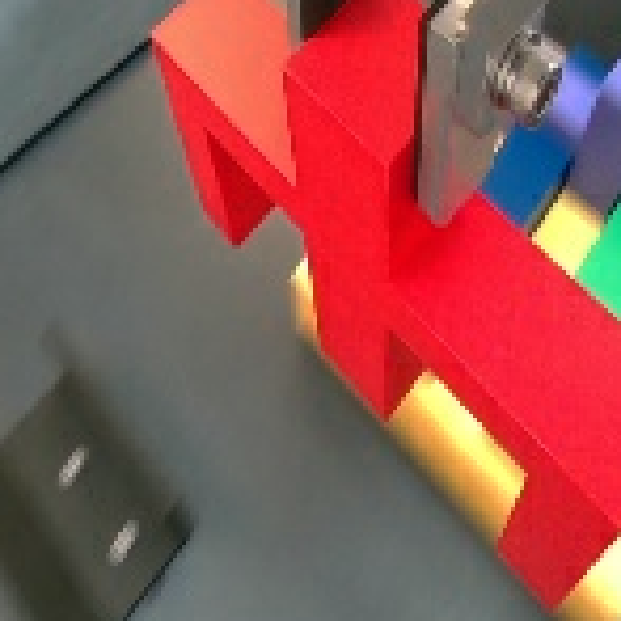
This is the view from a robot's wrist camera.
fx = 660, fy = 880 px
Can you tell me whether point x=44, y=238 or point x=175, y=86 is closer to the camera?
Point x=175, y=86
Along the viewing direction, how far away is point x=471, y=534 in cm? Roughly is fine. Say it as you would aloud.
Forty centimetres
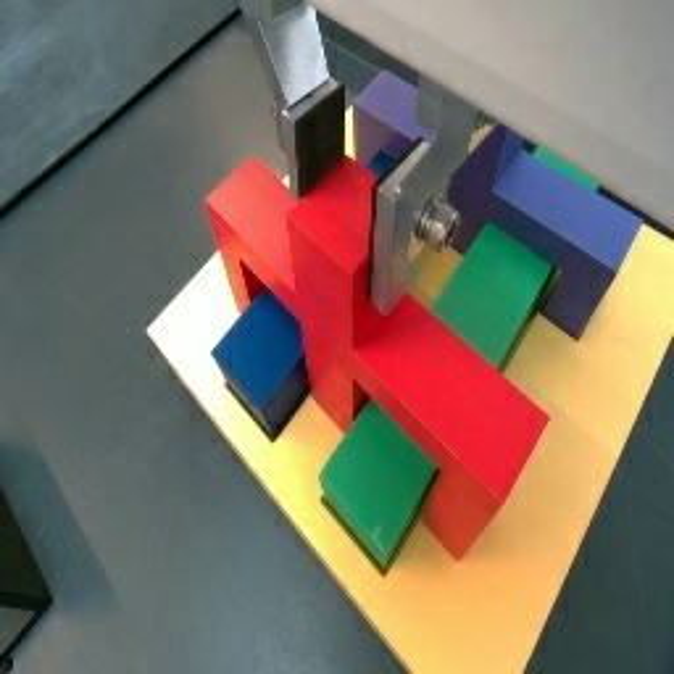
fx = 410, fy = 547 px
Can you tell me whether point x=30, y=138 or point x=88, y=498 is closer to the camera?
Point x=88, y=498
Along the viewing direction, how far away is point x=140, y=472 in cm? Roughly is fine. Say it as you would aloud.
Twenty-seven centimetres
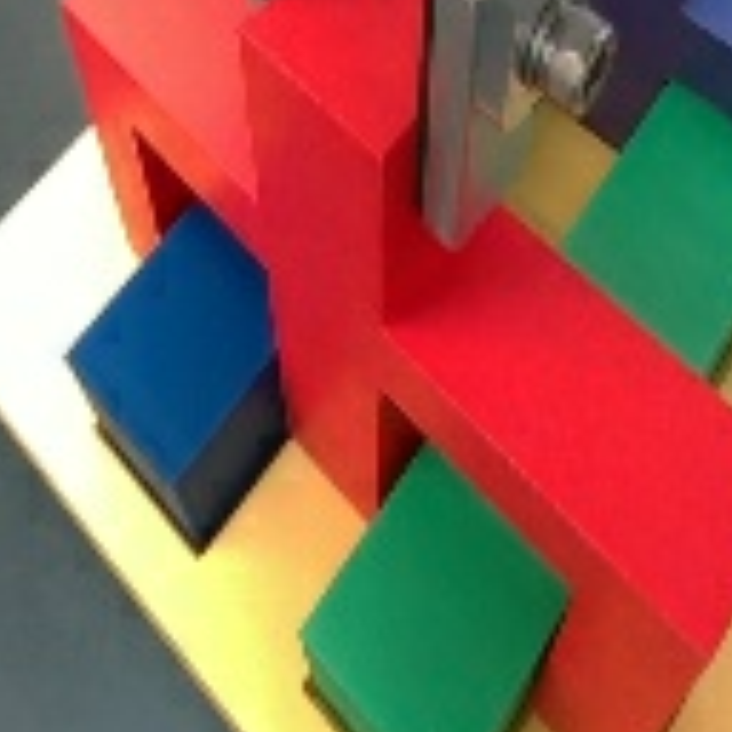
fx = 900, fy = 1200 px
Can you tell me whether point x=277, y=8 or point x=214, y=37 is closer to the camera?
Point x=277, y=8
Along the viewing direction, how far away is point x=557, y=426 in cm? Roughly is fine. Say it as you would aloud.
Fourteen centimetres
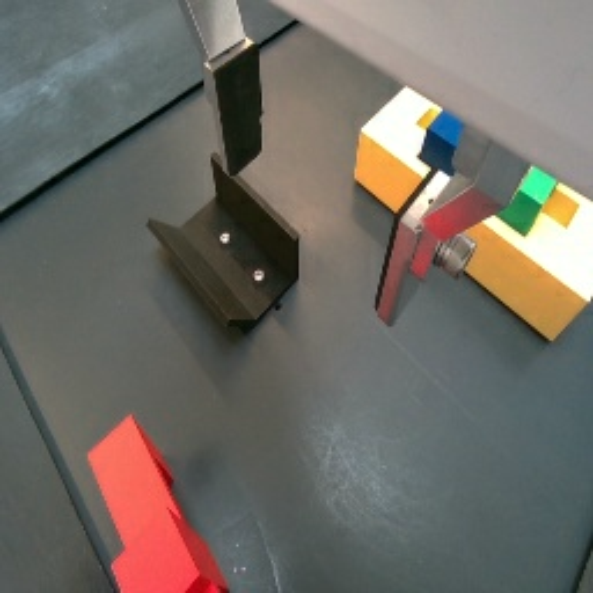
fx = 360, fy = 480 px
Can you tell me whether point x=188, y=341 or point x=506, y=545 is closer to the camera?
Point x=506, y=545
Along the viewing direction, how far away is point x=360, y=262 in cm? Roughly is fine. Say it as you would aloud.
Thirty-seven centimetres
